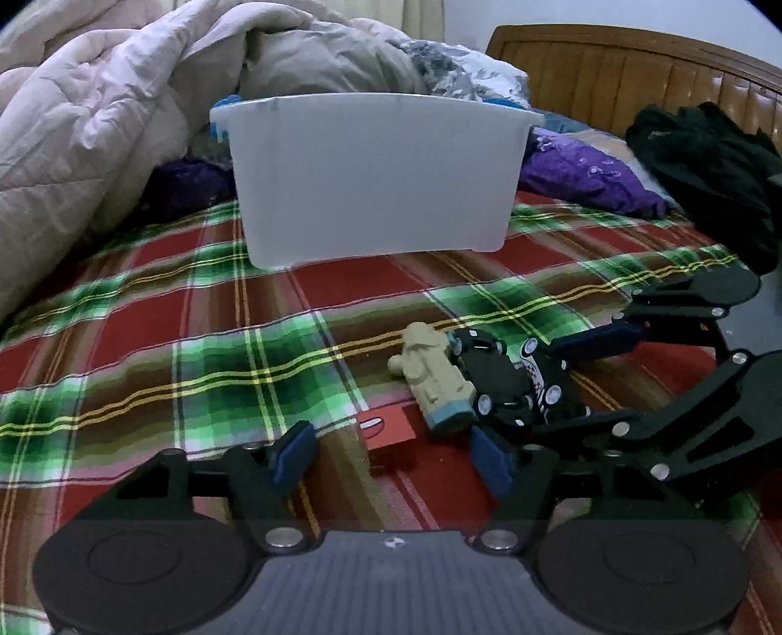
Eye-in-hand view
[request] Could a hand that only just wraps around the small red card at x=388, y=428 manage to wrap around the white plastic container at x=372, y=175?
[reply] no
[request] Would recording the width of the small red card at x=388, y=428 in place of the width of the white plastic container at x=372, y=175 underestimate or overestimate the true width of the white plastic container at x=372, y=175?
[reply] underestimate
